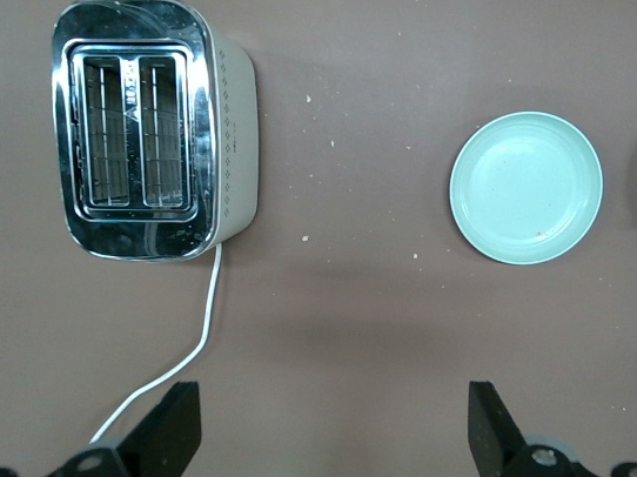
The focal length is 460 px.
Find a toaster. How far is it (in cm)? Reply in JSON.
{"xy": [155, 91], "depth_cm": 44.2}
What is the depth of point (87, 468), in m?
0.101
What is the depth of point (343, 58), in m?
0.586
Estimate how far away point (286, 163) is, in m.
0.605
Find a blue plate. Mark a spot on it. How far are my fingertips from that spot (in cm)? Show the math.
Where the fingertips would meet: pixel (336, 391), depth ≈ 16.4 cm
Blue plate: pixel (527, 183), depth ≈ 59.9 cm
Forward = object depth − fingertip depth = 59.9 − 16.4 = 43.5 cm
Right of the fingertips ≈ 22.4 cm
Down from the fingertips ≈ -10.9 cm
Straight-line distance = √(forward² + right² + down²) = √(43.5² + 22.4² + (-10.9)²) = 50.1 cm
